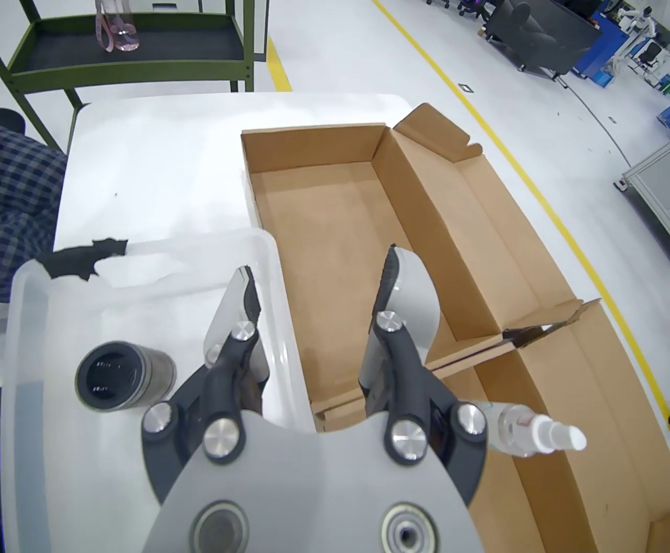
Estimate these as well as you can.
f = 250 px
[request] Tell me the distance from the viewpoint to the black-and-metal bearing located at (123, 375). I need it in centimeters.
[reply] ~18.9 cm
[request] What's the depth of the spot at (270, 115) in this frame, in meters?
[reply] ~0.426 m
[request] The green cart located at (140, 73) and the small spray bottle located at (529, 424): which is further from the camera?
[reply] the green cart
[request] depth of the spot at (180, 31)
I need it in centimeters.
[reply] ~80.3 cm
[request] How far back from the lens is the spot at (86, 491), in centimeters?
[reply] ~19.4 cm
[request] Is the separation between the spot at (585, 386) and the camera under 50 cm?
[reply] yes
